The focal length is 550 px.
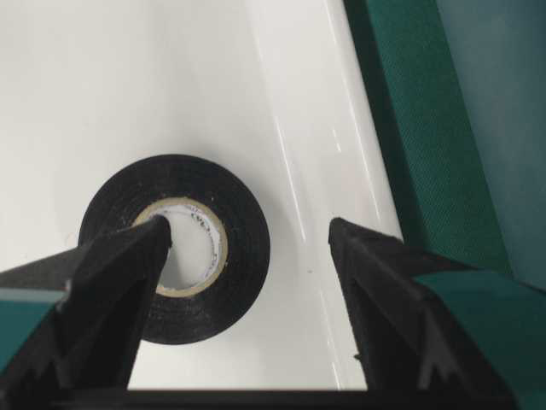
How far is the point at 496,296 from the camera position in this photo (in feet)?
0.29

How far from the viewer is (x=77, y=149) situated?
220 millimetres

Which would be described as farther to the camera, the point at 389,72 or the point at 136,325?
the point at 389,72

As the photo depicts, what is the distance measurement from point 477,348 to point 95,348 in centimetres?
8.1

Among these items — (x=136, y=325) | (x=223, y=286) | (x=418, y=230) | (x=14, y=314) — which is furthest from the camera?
(x=418, y=230)

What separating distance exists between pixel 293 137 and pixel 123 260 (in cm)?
13.9

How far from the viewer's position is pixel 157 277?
0.14 m

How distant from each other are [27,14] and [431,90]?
7.21 inches

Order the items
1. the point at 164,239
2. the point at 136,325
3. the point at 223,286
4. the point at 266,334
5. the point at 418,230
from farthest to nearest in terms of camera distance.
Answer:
the point at 418,230, the point at 266,334, the point at 223,286, the point at 164,239, the point at 136,325

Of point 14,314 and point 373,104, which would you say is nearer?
point 14,314

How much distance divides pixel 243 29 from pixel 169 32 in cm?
3.3

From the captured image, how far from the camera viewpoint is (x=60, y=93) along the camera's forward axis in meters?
0.22

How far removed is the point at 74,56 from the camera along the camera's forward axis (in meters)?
0.23

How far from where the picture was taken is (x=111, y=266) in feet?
0.36

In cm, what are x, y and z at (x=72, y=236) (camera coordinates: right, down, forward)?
(-7.7, 0.9, 21.4)

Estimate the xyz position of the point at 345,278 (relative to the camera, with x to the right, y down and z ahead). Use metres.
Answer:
(0.019, 0.016, 0.139)

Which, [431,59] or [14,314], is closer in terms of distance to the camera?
[14,314]

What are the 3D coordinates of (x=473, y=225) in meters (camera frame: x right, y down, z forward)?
(0.097, 0.006, 0.263)

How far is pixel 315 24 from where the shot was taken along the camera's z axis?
22.5 centimetres

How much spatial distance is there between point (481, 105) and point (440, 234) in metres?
0.07

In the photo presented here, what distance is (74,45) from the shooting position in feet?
0.75

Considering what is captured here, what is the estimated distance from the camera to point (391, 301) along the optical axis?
0.339ft

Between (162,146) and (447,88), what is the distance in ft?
0.47
